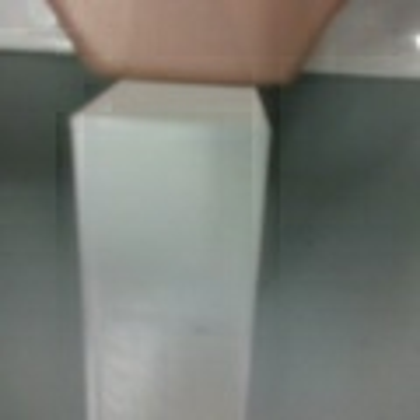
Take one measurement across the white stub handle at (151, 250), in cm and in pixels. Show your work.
Actual size ≈ 1.8 cm
Edge pixels: (82, 250), (257, 250)
Size in pixels = 257 - 82 = 175 px
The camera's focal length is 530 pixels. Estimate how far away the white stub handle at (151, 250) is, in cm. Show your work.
Depth = focal length × actual size / size in pixels = 530 × 1.8 / 175 = 5.5 cm
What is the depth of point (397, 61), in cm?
9.0
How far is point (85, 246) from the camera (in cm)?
5.6
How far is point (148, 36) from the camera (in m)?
0.071
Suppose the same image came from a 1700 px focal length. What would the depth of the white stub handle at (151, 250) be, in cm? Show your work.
Depth = focal length × actual size / size in pixels = 1700 × 1.8 / 175 = 17.5 cm
